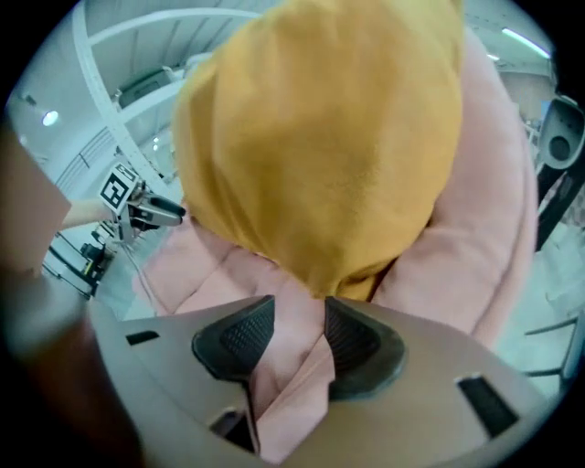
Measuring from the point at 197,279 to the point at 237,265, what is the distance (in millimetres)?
131

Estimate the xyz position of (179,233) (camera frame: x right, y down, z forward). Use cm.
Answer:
(-34.1, 0.8, 32.9)

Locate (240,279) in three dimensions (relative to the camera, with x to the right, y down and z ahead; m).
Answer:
(-0.162, 0.141, 0.370)

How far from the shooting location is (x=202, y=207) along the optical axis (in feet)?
0.769

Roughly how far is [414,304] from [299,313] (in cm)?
23.5

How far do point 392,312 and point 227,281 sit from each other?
0.415 metres

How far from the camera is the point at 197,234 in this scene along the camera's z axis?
346 mm

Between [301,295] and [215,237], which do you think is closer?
[301,295]

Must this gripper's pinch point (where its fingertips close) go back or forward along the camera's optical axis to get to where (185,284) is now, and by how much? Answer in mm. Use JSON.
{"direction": "forward", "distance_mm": 221}

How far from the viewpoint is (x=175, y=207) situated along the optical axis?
0.844ft

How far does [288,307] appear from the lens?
0.285 metres

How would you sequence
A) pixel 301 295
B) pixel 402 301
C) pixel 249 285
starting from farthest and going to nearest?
1. pixel 249 285
2. pixel 301 295
3. pixel 402 301

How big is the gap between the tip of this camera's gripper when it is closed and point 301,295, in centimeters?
20.3

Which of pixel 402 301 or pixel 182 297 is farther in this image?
pixel 182 297

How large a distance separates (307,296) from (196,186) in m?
0.303

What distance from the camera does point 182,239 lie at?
329mm

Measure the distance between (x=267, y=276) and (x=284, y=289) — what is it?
0.066m

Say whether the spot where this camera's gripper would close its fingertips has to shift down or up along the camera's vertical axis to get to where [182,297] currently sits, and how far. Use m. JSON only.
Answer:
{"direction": "down", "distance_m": 0.149}

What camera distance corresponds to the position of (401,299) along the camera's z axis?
86 mm

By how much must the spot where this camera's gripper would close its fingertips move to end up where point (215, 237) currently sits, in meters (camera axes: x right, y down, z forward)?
(-0.239, -0.033, 0.272)

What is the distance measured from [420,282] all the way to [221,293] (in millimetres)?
434

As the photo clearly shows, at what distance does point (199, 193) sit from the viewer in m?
0.209

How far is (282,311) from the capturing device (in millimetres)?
287

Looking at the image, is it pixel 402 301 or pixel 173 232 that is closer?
pixel 402 301

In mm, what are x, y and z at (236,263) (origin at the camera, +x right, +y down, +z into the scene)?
(-186, 101, 395)

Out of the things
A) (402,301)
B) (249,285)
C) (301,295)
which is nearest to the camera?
(402,301)

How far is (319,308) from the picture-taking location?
9.71 inches
